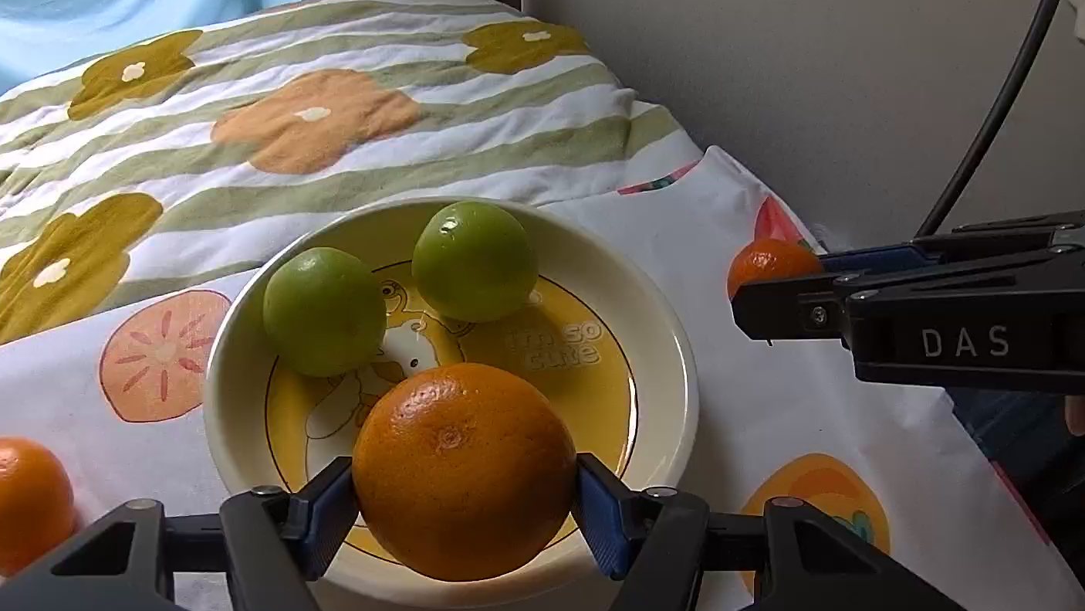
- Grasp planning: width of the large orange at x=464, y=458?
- 5.2 cm.
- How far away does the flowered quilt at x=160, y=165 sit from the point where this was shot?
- 67.4 cm.
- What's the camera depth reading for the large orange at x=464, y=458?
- 12.3 cm.
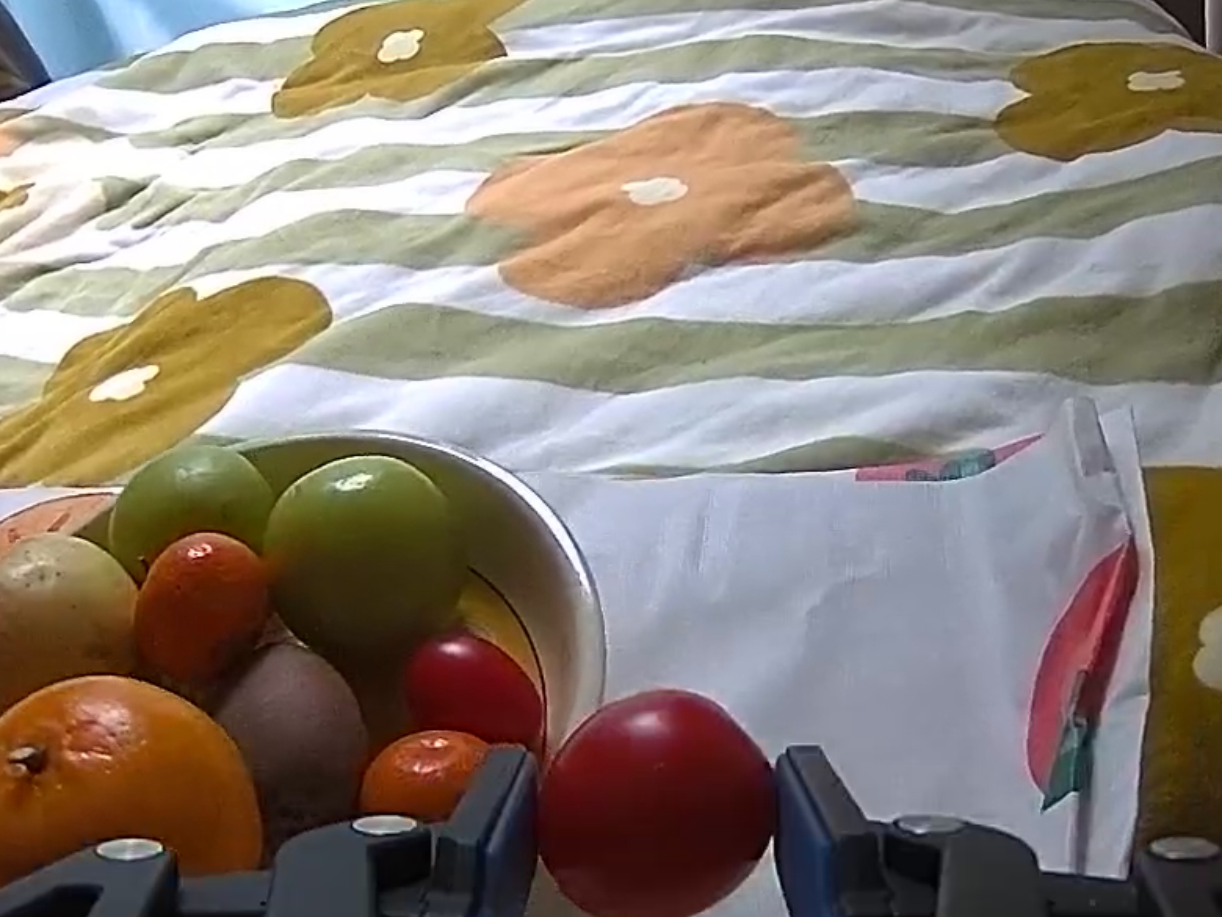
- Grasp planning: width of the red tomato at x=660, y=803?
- 2.9 cm.
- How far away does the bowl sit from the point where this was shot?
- 31.0 cm.
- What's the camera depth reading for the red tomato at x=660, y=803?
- 13.2 cm.
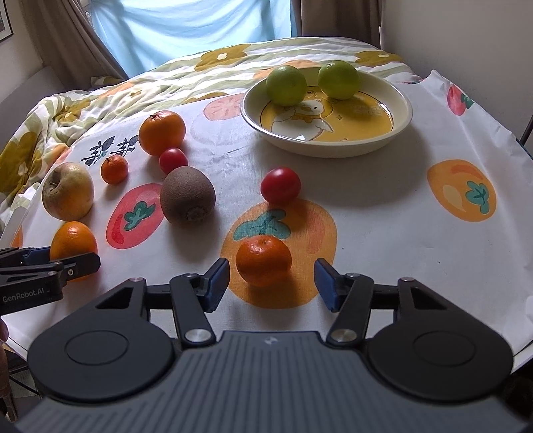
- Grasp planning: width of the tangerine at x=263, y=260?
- 3.7 cm.
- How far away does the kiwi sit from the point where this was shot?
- 19.4 cm.
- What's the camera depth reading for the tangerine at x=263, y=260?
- 15.1 cm.
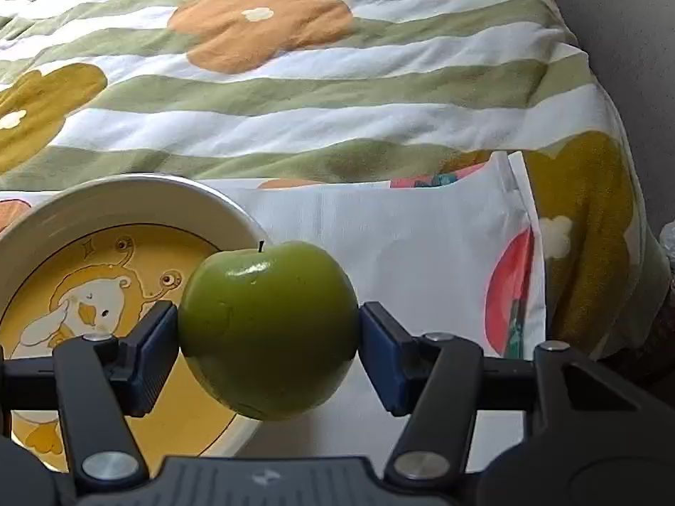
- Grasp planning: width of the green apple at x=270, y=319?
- 4.5 cm.
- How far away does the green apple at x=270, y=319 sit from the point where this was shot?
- 12.2 cm.
